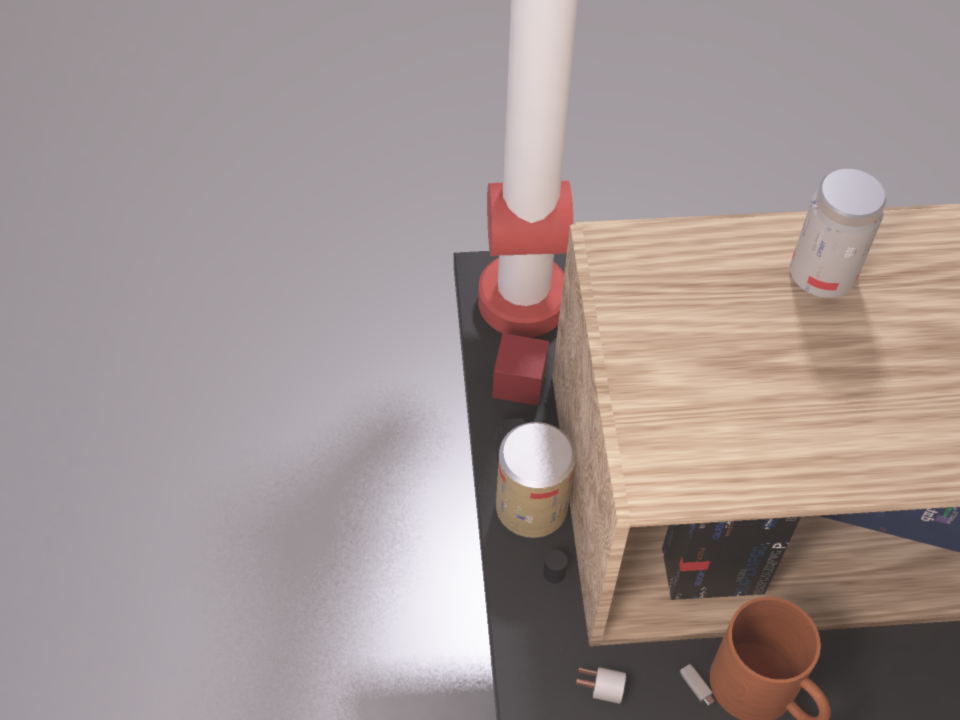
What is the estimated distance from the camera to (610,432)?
110.9cm

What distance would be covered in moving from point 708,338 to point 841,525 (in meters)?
0.302

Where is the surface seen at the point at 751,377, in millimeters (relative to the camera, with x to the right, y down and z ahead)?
(237, 15, 1146)

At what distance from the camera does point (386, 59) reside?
2624 millimetres

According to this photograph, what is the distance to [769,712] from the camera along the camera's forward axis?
120.6 cm

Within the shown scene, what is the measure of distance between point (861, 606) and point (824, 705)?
0.162 m

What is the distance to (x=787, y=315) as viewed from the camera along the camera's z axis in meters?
1.186

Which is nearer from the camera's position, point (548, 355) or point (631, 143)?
point (548, 355)

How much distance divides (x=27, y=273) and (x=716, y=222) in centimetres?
145.7

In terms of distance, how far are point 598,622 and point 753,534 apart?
16.7 centimetres

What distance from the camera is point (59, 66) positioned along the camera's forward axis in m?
2.592

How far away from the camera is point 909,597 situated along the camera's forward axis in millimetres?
1293

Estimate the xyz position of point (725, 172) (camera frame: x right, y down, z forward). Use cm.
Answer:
(46.2, -35.3, 246.7)

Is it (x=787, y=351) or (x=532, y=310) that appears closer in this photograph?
(x=787, y=351)

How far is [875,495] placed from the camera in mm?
1080

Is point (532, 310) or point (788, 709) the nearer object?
point (788, 709)

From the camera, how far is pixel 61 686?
186.3 centimetres
